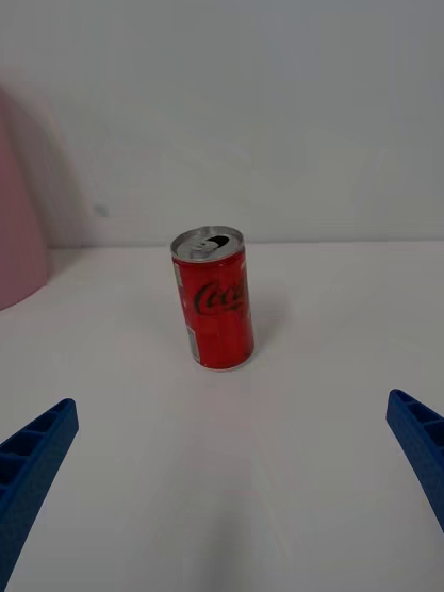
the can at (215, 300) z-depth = 29.5 cm.
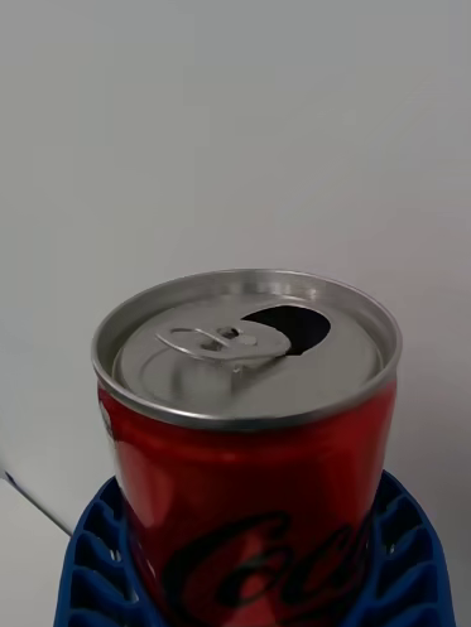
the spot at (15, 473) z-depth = 64.0 cm.
